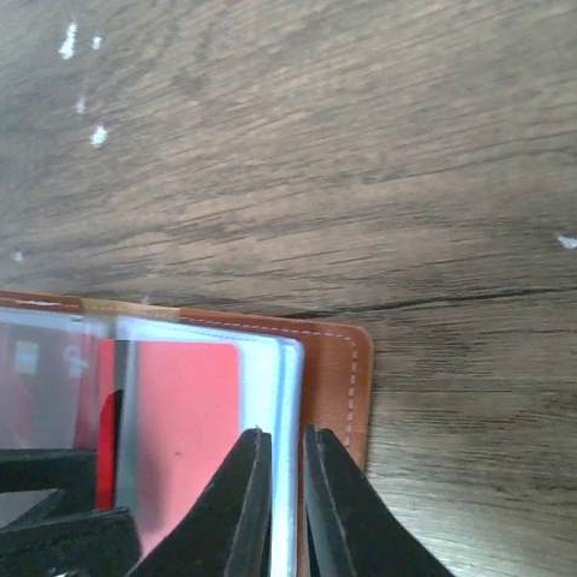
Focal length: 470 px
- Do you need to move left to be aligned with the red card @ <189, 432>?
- yes
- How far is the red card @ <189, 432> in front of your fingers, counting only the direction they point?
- Still 28 mm.
